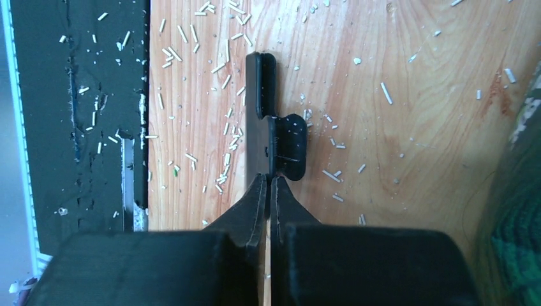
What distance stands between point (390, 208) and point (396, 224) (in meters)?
0.010

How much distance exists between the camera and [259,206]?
0.329 ft

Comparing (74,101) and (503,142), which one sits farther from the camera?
(74,101)

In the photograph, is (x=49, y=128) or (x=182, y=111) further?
(x=49, y=128)

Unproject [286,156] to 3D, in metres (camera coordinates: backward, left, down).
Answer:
(-0.150, -0.010, 0.003)

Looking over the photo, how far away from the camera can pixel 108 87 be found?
0.197 metres

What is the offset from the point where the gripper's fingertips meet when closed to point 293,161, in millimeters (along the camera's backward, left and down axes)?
(-1, -20, -12)

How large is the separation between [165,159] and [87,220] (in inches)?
3.96

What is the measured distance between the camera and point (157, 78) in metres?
0.185

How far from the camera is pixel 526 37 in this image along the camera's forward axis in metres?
0.124

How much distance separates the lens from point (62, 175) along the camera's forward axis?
8.89 inches

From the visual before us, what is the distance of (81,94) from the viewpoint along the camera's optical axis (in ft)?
0.669

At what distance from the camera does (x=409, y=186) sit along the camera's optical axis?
15.2cm

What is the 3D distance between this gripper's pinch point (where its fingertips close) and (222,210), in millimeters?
55

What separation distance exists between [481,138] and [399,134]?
0.126 feet

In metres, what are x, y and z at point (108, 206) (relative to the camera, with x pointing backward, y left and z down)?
(-0.221, 0.130, 0.045)

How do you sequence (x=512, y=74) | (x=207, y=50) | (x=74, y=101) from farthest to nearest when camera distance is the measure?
1. (x=74, y=101)
2. (x=207, y=50)
3. (x=512, y=74)

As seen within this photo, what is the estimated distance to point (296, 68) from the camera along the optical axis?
0.514 ft

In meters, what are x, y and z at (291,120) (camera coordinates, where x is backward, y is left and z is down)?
(-0.147, -0.013, -0.017)

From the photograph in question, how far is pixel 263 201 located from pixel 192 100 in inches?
4.06

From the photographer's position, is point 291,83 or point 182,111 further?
point 182,111

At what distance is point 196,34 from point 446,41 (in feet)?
0.455

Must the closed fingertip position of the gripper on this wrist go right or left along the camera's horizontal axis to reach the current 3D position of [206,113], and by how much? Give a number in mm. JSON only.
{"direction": "left", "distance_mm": 34}

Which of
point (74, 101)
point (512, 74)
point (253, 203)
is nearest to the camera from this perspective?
point (253, 203)

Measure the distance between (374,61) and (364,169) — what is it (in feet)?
0.196

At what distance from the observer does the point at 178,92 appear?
182 millimetres

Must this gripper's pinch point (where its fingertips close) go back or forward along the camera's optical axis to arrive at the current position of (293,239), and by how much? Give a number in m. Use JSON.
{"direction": "back", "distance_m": 0.115}
